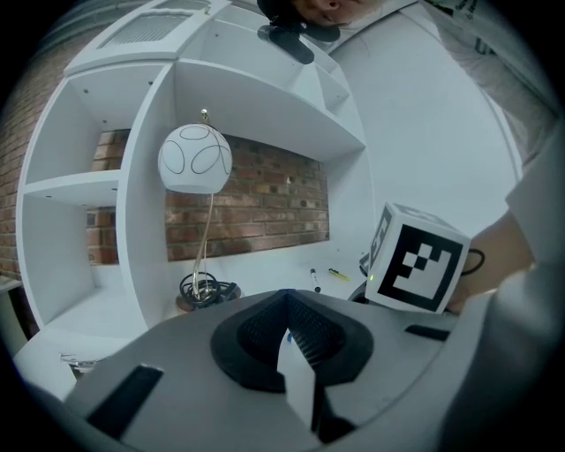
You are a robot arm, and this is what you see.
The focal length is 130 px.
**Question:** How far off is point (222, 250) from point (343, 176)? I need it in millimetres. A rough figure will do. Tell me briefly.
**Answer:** ~626 millimetres

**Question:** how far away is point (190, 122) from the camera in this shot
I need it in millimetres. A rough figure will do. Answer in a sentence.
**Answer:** The depth is 304 millimetres.

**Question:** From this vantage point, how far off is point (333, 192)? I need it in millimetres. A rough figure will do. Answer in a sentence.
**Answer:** The camera is 662 millimetres from point (333, 192).

